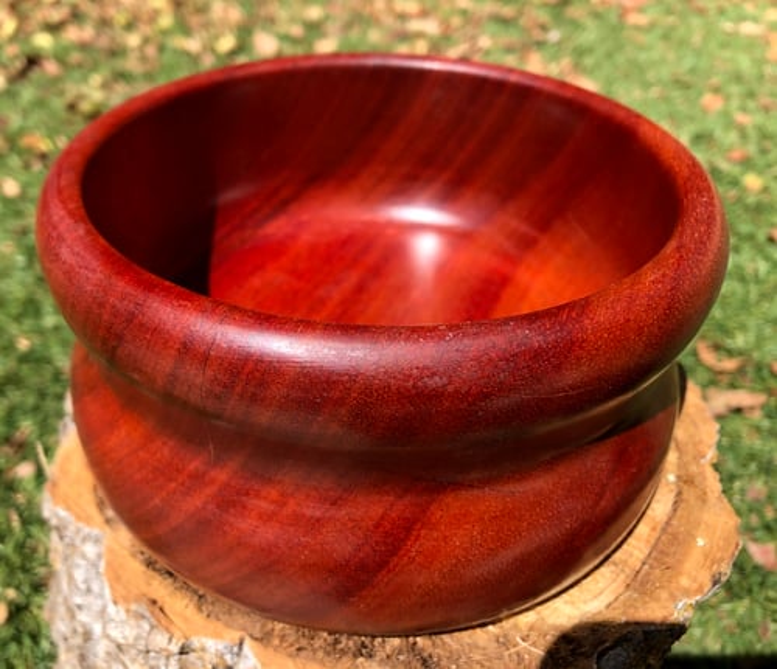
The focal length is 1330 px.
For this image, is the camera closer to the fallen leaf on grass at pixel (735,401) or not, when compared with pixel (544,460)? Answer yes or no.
No.
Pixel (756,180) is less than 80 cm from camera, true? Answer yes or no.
No.
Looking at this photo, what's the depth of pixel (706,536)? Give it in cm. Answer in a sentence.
Pixel (706,536) sits 68.2 cm from the camera.
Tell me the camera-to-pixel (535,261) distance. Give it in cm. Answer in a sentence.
The camera sees pixel (535,261) at a depth of 79.6 cm.
